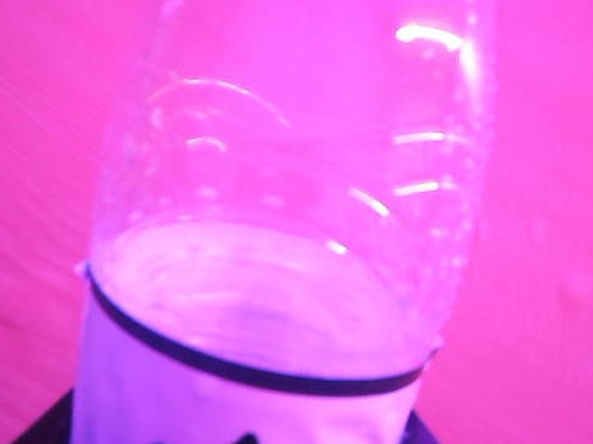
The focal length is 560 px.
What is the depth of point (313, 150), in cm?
21.8
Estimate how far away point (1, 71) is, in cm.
23.8
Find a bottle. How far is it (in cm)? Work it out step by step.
Pixel: (298, 145)
Endpoints: (103, 174), (472, 213)
Size in the image = √((472 − 103)² + (213 − 174)²) = 371 px
Physical size ≈ 14.6 cm
Distance from the camera = focal length × physical size ÷ size in the image = 560 × 14.6 ÷ 371 = 22.0 cm
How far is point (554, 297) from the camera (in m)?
0.200
